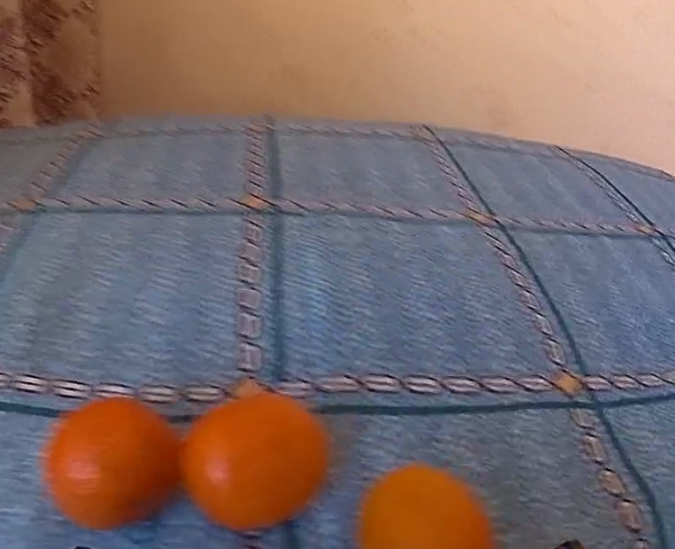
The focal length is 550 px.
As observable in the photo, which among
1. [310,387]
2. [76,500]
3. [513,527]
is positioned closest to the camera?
[76,500]

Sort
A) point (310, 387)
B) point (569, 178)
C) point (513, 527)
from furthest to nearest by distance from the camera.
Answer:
1. point (569, 178)
2. point (310, 387)
3. point (513, 527)

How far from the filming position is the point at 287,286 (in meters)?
0.228

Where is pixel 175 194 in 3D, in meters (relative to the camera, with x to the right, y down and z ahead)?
(-0.086, -0.046, 0.286)

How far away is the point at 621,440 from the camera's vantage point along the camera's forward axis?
18.1 cm

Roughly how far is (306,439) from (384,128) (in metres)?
0.324

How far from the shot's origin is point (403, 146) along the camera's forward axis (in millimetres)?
388

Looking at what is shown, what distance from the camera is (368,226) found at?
27.8 centimetres

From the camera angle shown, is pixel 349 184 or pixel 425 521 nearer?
pixel 425 521

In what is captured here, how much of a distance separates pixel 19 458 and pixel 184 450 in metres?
0.061

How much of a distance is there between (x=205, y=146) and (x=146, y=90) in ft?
2.300

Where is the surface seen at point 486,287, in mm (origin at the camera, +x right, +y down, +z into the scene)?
(69, 5, 247)

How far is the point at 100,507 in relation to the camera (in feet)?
0.391

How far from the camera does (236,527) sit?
133 millimetres

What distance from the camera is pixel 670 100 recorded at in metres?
0.971

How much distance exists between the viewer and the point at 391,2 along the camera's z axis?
2.894 feet

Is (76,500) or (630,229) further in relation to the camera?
(630,229)

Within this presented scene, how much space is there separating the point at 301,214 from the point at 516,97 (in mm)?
854

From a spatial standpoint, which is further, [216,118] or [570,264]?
[216,118]

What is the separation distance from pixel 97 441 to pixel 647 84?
46.39 inches

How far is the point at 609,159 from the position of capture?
44.5cm

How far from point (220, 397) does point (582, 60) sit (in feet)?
3.393

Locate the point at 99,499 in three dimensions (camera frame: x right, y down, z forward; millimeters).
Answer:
(-60, 54, 118)
